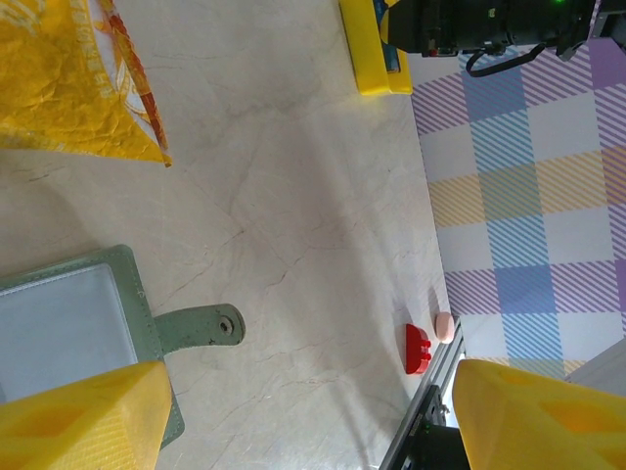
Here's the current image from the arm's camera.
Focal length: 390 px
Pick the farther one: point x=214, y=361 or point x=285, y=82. point x=285, y=82
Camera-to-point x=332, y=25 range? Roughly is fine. 423 mm
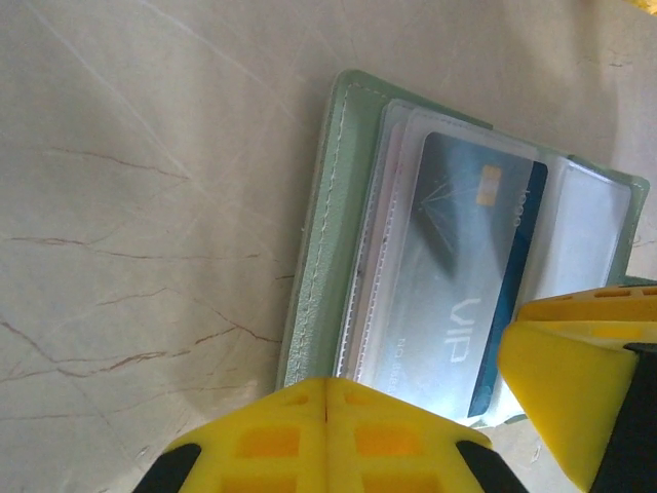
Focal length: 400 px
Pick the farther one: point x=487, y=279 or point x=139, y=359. point x=487, y=279
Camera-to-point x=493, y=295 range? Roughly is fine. 125 mm
